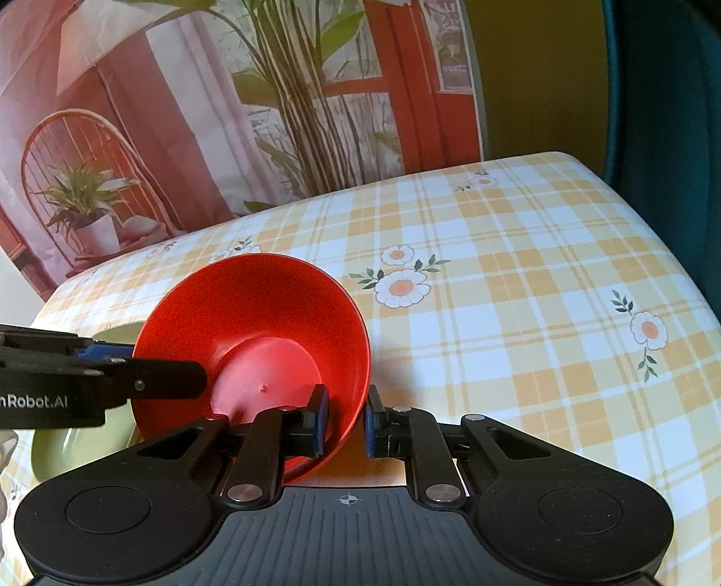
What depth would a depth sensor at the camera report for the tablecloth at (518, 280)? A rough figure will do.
About 21 cm from the camera.
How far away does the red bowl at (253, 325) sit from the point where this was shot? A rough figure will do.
I'd estimate 18 cm.
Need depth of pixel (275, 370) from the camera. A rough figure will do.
It's roughly 17 cm from the lens.
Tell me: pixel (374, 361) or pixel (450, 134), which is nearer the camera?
Going with pixel (374, 361).
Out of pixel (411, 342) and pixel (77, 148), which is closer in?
That would be pixel (411, 342).
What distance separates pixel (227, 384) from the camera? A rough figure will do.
17 cm or so.
